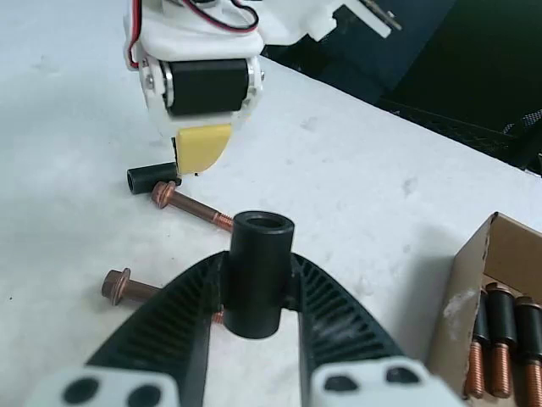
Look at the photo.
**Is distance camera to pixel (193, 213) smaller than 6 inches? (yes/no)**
No

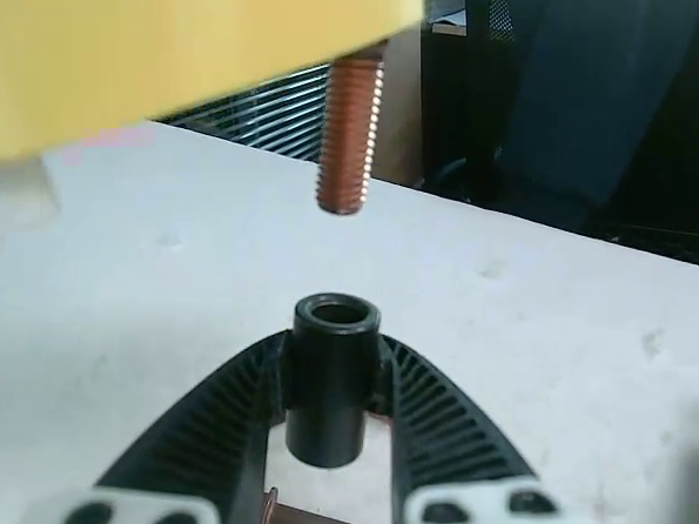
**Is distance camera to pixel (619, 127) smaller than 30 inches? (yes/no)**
Yes

